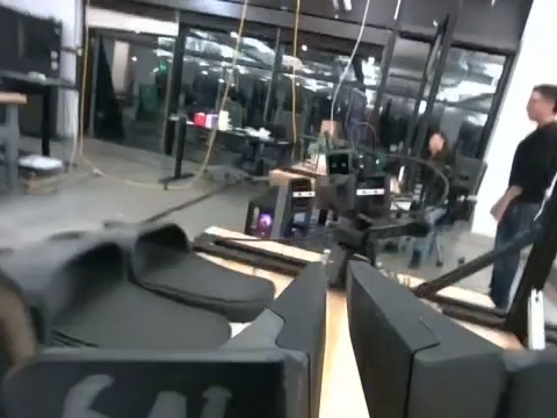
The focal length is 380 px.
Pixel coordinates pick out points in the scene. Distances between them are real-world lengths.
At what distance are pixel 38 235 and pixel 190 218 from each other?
1261mm

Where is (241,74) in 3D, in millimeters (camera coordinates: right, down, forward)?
(-470, -1750, 4958)

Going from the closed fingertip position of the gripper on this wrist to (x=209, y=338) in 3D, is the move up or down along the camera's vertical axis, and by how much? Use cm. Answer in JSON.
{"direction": "down", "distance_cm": 8.6}

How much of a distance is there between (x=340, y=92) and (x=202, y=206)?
2.147m

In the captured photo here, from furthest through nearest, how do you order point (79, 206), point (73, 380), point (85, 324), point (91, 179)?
point (91, 179)
point (79, 206)
point (85, 324)
point (73, 380)

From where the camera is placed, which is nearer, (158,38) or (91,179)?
(91,179)

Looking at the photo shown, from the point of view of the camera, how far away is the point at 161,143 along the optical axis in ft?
17.316

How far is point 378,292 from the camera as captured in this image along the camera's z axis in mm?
81

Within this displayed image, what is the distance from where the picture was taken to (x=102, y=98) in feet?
17.231

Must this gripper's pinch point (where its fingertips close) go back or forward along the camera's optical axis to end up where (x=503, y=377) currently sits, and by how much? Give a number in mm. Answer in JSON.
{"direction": "back", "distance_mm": 72}

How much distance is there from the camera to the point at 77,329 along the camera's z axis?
295 millimetres

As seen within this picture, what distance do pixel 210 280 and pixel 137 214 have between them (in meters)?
3.390

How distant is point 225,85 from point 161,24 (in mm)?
1152

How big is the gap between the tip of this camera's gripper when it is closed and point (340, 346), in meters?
0.582

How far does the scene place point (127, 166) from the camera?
514.7 cm

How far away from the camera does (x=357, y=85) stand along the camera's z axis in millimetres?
4473

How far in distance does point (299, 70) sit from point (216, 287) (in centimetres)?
475.2

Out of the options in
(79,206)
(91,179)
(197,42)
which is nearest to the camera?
(79,206)

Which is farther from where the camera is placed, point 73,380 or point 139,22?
point 139,22

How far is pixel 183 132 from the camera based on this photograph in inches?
196.58

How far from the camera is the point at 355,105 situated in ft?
14.804

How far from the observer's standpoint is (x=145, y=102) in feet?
17.150

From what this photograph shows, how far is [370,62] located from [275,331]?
4.803 metres

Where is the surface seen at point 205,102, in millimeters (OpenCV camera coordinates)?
(-963, -1422, 5117)

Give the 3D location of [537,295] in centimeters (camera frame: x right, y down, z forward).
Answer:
(55.1, 18.4, 75.4)

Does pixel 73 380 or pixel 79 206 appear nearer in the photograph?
pixel 73 380

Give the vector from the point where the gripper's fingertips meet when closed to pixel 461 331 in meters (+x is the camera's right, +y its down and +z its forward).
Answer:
(0.014, 0.001, -0.045)
